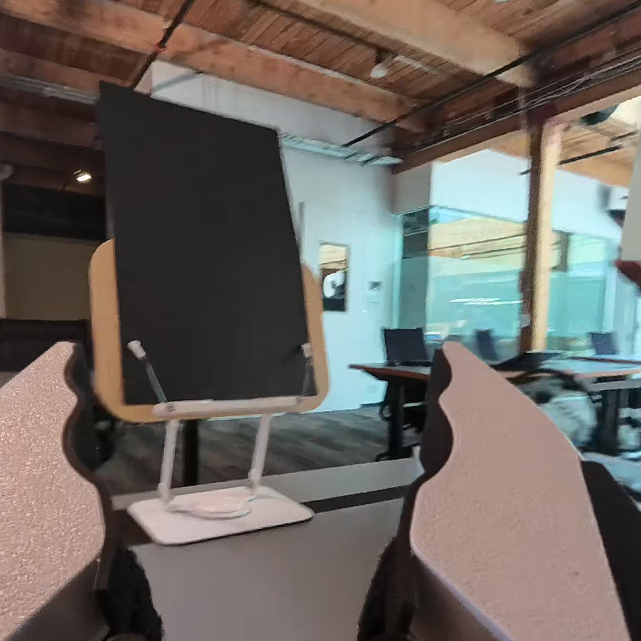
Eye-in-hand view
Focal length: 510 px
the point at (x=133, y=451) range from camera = 374.4 centimeters.
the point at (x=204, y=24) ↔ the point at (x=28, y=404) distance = 504.8 centimeters.
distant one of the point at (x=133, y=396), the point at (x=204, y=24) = The point at (x=204, y=24).
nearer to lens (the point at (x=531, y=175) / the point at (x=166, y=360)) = The point at (x=166, y=360).
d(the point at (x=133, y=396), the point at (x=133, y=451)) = 352.5 centimeters.
